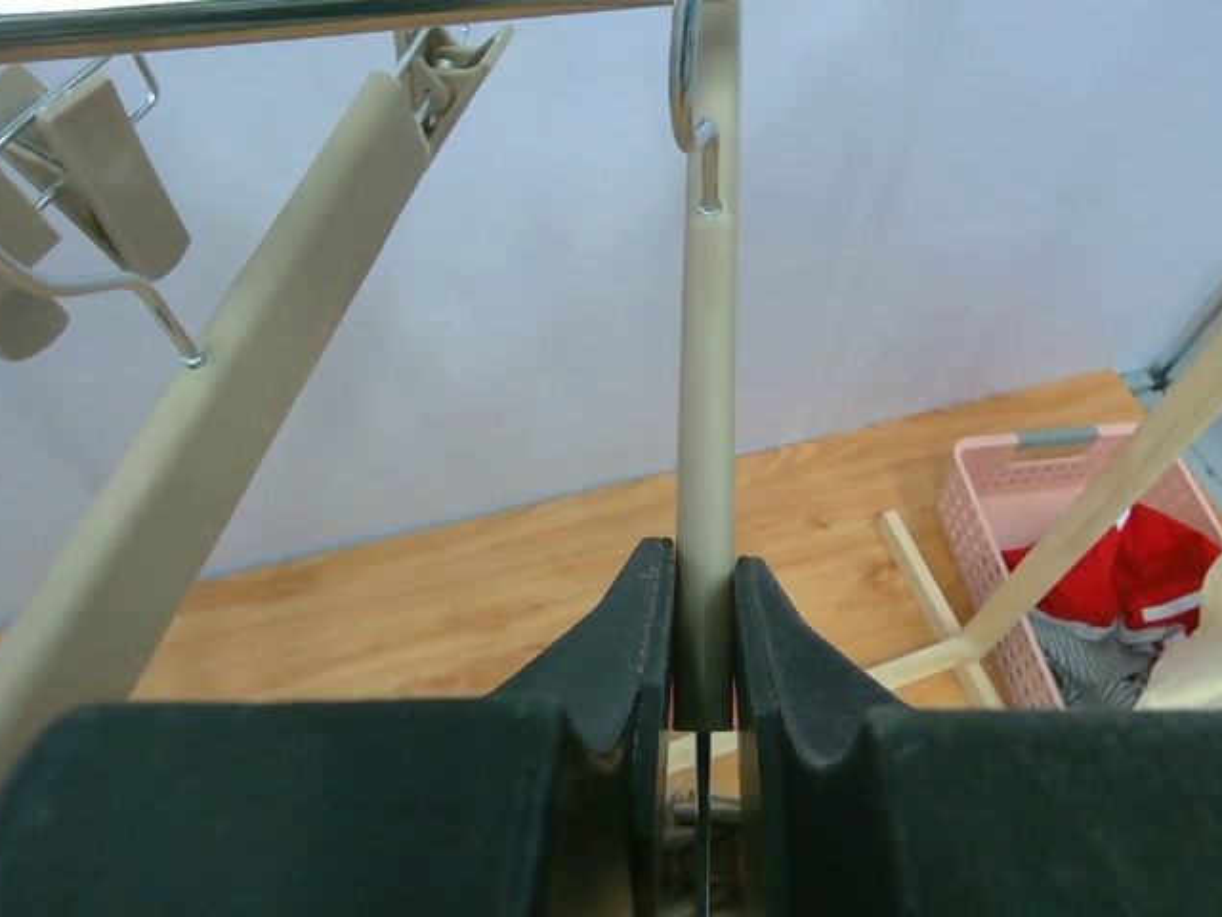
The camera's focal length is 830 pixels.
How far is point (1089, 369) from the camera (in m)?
0.88
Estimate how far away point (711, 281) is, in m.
0.14
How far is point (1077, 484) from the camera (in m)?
0.78
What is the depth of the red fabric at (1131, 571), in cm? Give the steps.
Actual size: about 10.0 cm
Endpoints: (1114, 625), (1151, 509)
Apparent size = sqrt((1151 - 1114)^2 + (625 - 509)^2) = 122 px
Distance = focal length * actual size / apparent size = 830 * 10.0 / 122 = 68.0 cm
